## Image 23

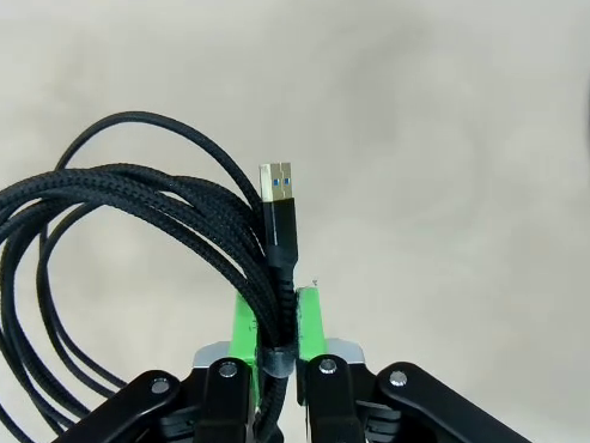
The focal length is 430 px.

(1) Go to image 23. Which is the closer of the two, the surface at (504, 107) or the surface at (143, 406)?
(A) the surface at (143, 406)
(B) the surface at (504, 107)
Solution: (A) the surface at (143, 406)
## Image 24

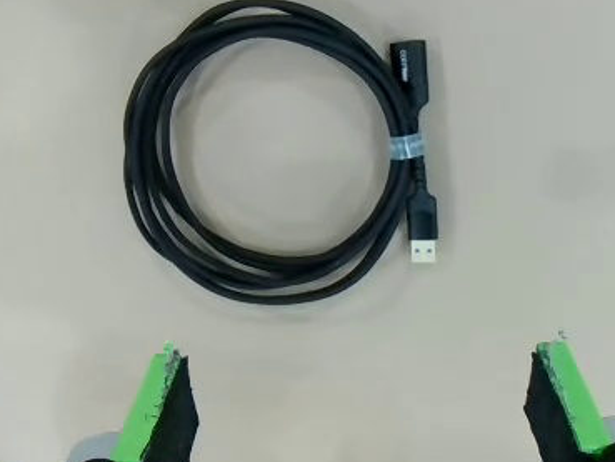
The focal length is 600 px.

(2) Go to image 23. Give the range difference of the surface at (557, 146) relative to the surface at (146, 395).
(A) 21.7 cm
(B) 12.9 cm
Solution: (A) 21.7 cm
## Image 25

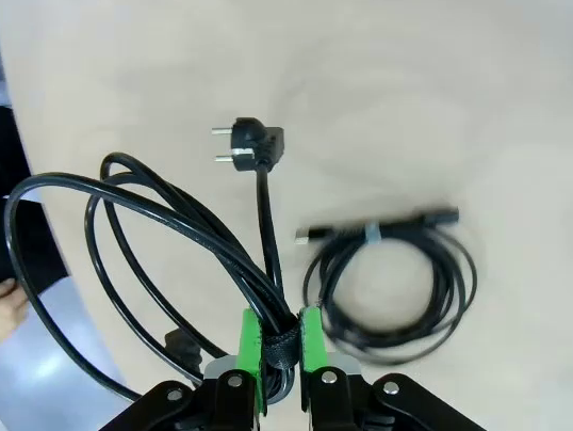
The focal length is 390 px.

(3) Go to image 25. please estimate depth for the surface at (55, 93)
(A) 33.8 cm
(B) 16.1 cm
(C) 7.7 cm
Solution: (A) 33.8 cm
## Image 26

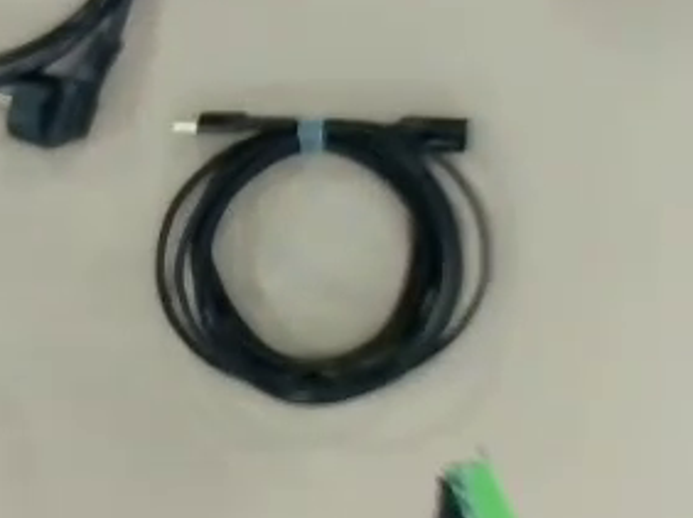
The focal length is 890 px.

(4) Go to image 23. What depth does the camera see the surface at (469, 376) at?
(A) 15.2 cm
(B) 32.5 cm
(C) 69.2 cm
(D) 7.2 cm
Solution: (B) 32.5 cm
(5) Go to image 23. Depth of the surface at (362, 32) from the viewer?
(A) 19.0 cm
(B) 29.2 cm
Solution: (B) 29.2 cm
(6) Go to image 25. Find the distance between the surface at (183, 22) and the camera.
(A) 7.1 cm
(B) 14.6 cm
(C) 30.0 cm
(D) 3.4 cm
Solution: (C) 30.0 cm
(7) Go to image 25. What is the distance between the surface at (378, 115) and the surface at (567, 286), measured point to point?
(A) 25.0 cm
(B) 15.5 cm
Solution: (A) 25.0 cm
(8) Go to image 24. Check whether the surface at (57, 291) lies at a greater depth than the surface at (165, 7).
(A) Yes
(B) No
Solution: (A) Yes
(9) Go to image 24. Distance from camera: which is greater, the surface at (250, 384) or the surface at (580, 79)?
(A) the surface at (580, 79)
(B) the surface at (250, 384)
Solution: (B) the surface at (250, 384)
